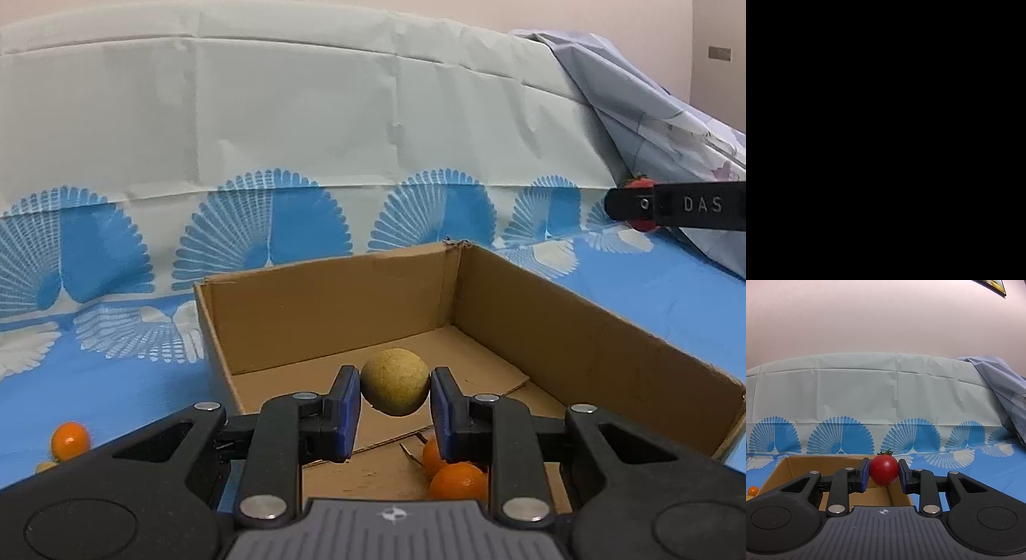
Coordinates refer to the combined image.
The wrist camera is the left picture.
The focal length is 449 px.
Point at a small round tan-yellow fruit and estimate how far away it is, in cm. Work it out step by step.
Location: (394, 382)
Edge pixels: (394, 417), (396, 348)
Apparent span = √((396 - 394)² + (417 - 348)²) = 69 px
Real span ≈ 2.2 cm
Distance = focal length · real span / apparent span = 449 · 2.2 / 69 = 14.3 cm
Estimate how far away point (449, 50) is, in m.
0.749
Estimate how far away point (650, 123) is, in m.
0.911
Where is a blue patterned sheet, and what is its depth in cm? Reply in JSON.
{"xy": [110, 396], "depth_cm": 37.8}
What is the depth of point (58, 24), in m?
0.408
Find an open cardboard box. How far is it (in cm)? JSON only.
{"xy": [590, 337], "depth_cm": 35.9}
